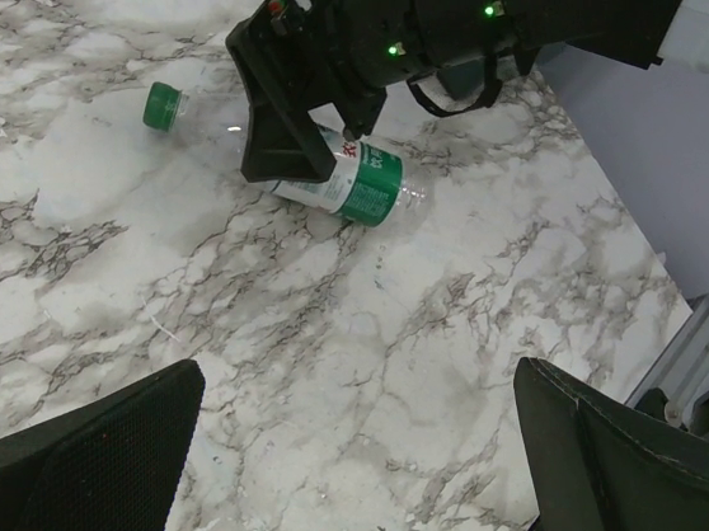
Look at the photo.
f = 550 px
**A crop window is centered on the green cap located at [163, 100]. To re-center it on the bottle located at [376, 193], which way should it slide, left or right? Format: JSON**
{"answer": "right"}

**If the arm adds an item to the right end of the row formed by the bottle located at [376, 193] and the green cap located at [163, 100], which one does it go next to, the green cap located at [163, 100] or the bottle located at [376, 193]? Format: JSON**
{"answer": "the bottle"}

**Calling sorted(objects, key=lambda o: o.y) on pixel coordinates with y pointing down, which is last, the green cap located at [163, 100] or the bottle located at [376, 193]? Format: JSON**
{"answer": "the bottle"}

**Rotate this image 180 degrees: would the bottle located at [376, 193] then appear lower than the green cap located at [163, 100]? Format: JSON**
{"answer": "no"}

